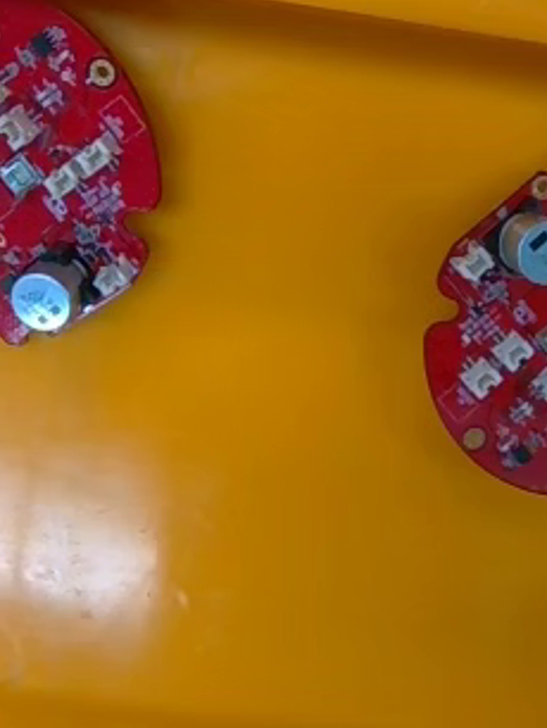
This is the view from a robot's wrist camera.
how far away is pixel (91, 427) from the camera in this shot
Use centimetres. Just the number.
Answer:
27.2
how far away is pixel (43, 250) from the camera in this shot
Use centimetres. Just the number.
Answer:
24.0
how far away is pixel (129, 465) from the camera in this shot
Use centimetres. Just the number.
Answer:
27.7
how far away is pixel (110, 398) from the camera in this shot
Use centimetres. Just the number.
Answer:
26.8
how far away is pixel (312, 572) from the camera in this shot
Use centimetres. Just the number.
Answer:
29.2
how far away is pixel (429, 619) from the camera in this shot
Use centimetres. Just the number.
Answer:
30.0
